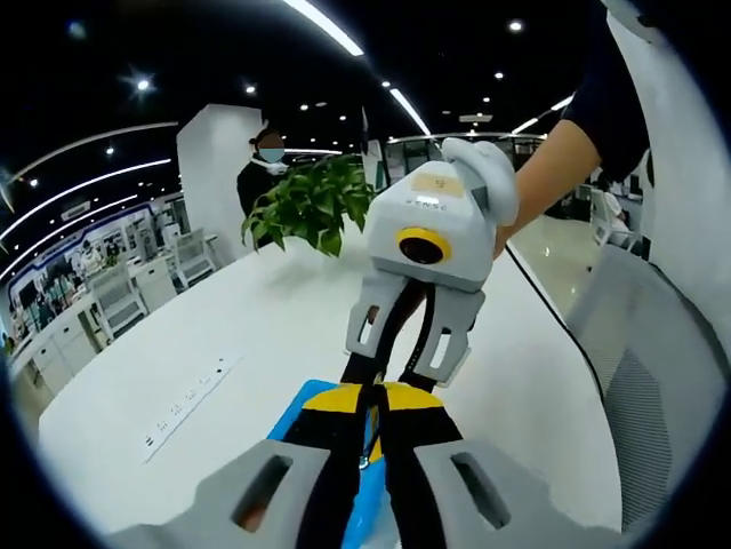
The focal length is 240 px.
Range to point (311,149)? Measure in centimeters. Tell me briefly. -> Point (311,149) is at a depth of 459.1 cm.
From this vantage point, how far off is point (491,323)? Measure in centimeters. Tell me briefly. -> Measured from the camera, point (491,323) is 38.2 cm away.
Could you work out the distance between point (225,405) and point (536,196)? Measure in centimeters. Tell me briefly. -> As the crow flies, point (225,405) to point (536,196) is 47.4 cm.
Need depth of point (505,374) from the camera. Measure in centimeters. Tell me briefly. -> The distance between the lens and point (505,374) is 27.2 cm.
